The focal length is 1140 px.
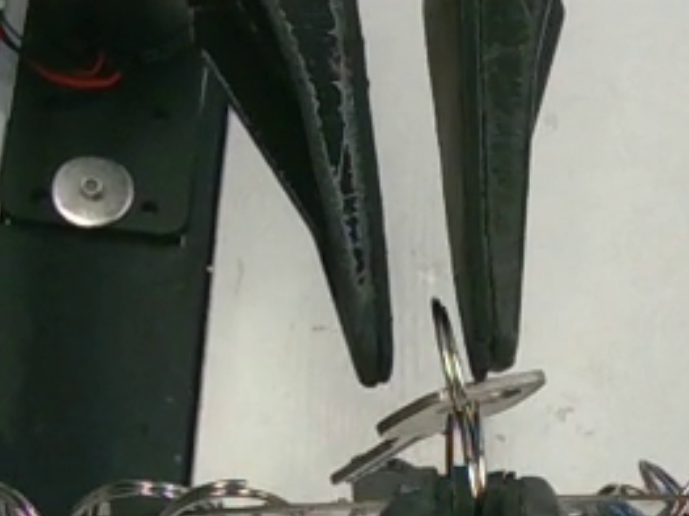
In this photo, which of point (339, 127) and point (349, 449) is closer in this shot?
point (339, 127)

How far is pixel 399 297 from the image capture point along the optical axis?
466mm

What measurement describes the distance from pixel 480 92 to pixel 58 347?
12.47 inches

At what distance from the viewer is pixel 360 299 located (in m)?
0.15

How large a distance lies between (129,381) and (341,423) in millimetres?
81

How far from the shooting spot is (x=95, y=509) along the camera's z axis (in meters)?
0.41

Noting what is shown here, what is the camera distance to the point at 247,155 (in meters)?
0.48

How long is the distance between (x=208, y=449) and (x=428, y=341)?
0.10 meters

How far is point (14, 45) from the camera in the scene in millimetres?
464

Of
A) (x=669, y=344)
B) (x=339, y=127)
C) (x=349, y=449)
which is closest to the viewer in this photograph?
(x=339, y=127)

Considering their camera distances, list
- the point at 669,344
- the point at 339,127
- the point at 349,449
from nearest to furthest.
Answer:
the point at 339,127 < the point at 349,449 < the point at 669,344

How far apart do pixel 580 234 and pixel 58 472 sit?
232 millimetres

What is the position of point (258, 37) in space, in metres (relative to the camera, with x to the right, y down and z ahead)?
(-0.011, -0.029, 0.155)

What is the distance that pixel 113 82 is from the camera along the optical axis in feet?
1.53

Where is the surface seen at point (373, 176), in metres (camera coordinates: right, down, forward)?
(0.004, -0.011, 0.154)

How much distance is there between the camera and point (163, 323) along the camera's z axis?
445mm

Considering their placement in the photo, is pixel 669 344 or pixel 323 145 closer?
pixel 323 145

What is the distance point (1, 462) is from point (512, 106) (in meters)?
0.32

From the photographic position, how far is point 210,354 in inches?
17.57

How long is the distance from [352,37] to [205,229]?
317 mm

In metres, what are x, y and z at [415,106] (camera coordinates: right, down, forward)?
(0.032, -0.065, 0.497)

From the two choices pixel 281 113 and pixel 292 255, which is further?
pixel 292 255

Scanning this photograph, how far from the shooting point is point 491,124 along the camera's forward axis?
14.7 cm
